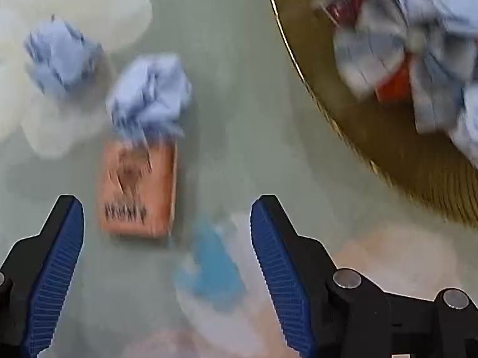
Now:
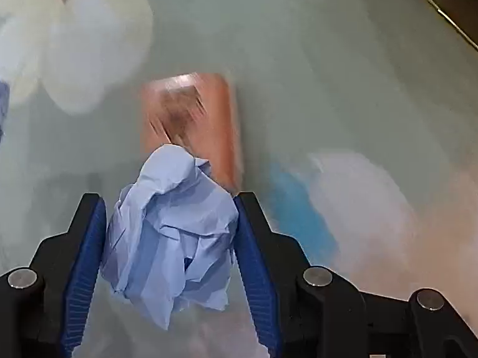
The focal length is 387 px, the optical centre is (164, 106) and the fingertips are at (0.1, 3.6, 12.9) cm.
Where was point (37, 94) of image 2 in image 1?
[16, 134]
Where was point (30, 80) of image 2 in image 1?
[11, 121]
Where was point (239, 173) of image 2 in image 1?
[171, 222]
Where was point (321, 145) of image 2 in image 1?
[240, 207]
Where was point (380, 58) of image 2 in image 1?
[296, 145]
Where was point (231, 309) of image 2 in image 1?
[160, 329]
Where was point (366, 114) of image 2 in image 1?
[279, 187]
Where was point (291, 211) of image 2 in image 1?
[209, 258]
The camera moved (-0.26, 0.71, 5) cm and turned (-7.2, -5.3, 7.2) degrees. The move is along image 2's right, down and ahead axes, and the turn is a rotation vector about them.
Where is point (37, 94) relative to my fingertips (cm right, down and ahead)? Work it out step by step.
Match in image 1: (16, 134)
Lens distortion: too large to triangulate
Depth by eye ≈ 26.4 cm
Right of the camera ≈ -9.0 cm
Down from the camera ≈ -0.8 cm
Offset = (right, down, depth) − fingertips = (-9.0, -0.8, 26.4) − (0.1, 3.6, 12.9) = (-9.1, -4.4, 13.5) cm
Between the fingers? no
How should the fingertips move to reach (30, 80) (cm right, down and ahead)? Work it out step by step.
Match in image 1: (11, 121)
Lens distortion: too large to triangulate
Depth by eye ≈ 27.1 cm
Right of the camera ≈ -9.8 cm
Down from the camera ≈ -1.9 cm
Offset = (right, down, depth) − fingertips = (-9.8, -1.9, 27.1) − (0.1, 3.6, 12.9) = (-9.9, -5.5, 14.2) cm
Between the fingers? no
